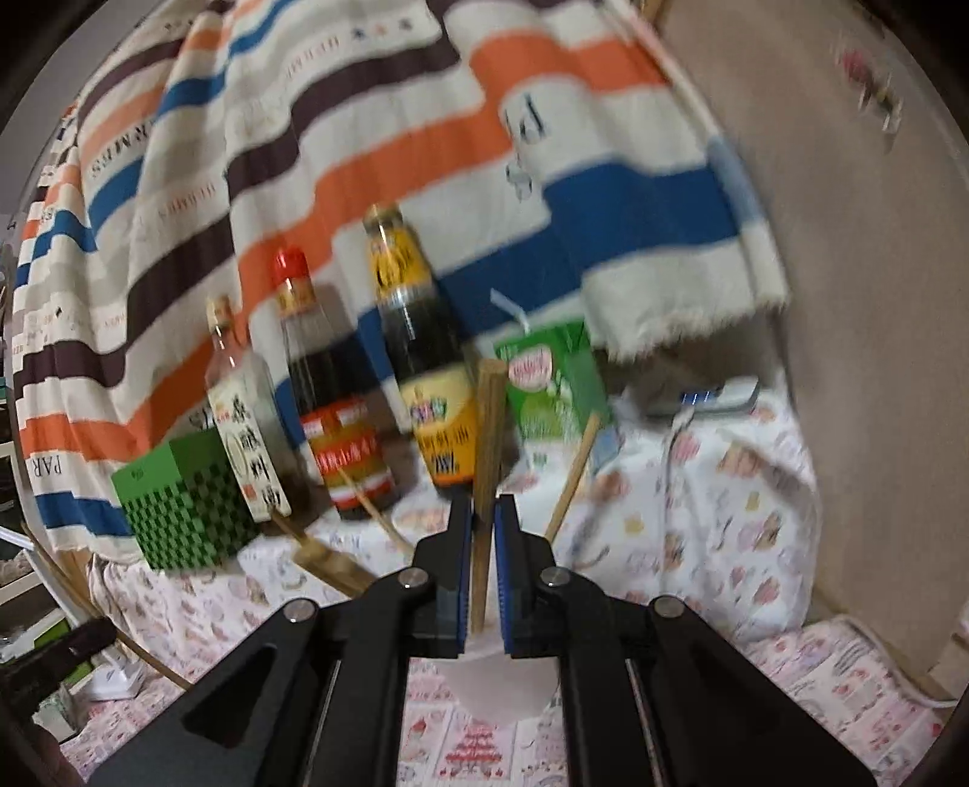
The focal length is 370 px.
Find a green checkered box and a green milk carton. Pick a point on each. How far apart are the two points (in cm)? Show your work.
Green checkered box: pixel (180, 496), depth ≈ 25.9 cm
Green milk carton: pixel (556, 386), depth ≈ 24.8 cm
Offset in the image plane ≈ 35.2 cm
Depth offset = 25.9 − 24.8 = 1.1 cm
Straight-line distance = √(offset in the image plane² + depth offset²) = √(35.2² + 1.1²) = 35.2 cm
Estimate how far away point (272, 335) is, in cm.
31.3
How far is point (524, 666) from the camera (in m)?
0.188
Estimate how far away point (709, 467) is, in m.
0.230
